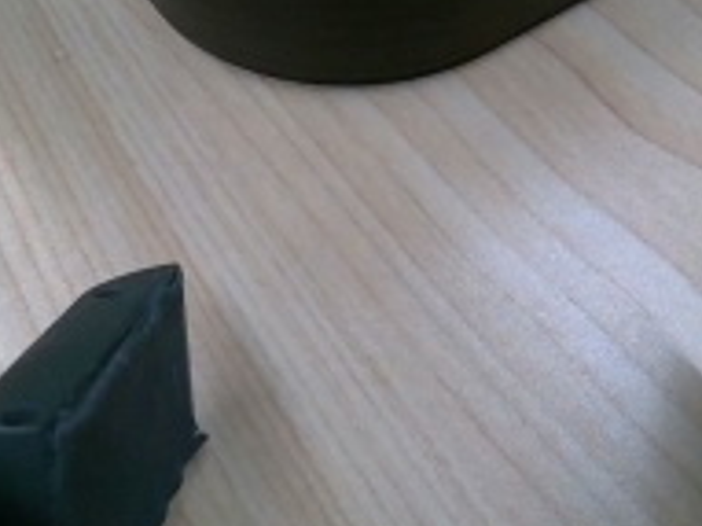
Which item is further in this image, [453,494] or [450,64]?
[450,64]

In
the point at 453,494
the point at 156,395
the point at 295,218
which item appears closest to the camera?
the point at 156,395

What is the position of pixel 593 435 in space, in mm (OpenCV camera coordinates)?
(31, 22, 101)

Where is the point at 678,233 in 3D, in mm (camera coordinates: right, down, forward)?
(48, -4, 115)

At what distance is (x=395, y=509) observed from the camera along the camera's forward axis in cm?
9.8

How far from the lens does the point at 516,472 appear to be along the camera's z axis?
0.327 ft

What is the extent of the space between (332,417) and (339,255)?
2.4 centimetres

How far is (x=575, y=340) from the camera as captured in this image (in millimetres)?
108

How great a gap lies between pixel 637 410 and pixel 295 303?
4.8 centimetres

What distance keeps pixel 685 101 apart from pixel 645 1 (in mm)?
23

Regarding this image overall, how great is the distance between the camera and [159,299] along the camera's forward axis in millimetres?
79

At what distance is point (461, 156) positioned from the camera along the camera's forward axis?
0.124 metres

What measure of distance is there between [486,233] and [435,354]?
2.1 centimetres

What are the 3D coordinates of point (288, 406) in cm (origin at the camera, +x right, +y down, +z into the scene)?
(-0.8, 1.9, 10.6)

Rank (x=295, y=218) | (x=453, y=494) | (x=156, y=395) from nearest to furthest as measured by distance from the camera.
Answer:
(x=156, y=395) → (x=453, y=494) → (x=295, y=218)

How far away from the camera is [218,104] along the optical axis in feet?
0.431

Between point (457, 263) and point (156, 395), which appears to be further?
point (457, 263)

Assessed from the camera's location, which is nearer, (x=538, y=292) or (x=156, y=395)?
(x=156, y=395)

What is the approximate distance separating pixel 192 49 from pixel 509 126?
55mm

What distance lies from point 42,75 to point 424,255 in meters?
0.073

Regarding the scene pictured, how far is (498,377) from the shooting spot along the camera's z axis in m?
0.106

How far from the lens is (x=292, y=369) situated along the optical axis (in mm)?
108

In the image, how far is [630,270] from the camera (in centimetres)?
11.3
